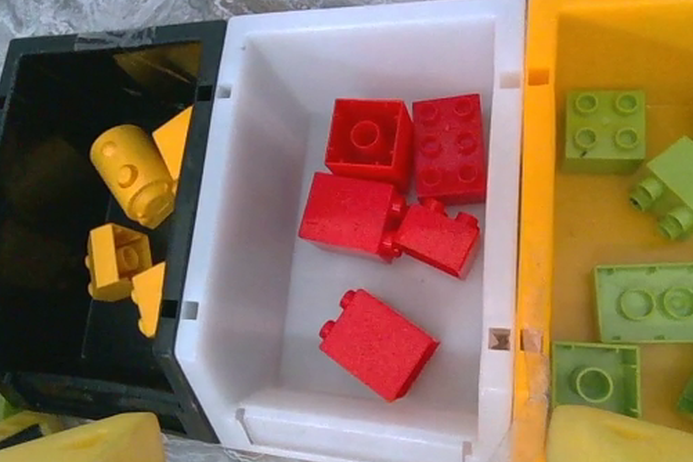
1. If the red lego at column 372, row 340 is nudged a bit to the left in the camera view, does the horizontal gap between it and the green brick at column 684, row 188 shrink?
no
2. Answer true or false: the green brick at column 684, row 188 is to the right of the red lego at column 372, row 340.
true
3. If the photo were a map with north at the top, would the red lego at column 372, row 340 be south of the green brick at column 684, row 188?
yes
